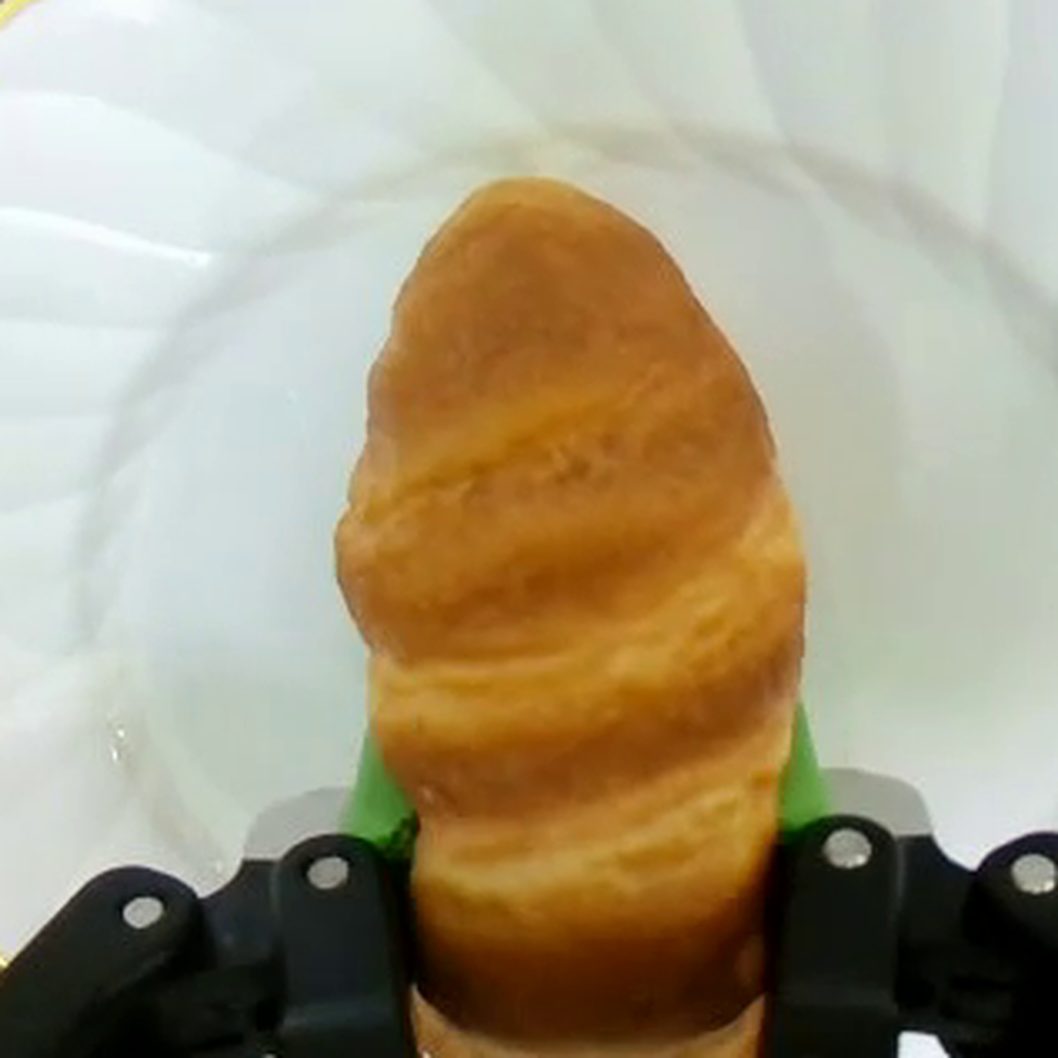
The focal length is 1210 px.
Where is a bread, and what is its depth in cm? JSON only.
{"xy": [582, 632], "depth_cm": 10.2}
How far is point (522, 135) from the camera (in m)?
0.124
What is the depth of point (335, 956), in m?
0.090
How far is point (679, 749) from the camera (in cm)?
10.1
